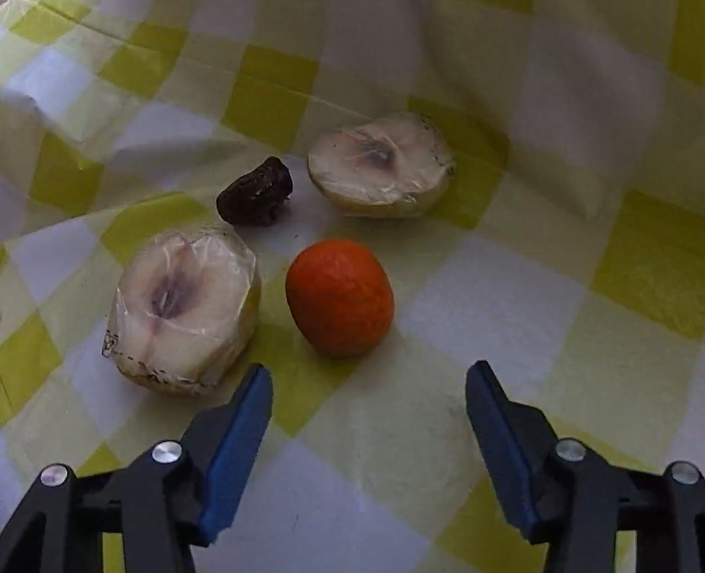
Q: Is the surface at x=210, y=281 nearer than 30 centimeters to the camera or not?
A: Yep
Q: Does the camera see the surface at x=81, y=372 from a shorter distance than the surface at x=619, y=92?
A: Nope
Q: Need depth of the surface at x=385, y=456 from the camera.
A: 12.4 centimeters
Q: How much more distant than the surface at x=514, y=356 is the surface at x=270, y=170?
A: 4.4 centimeters
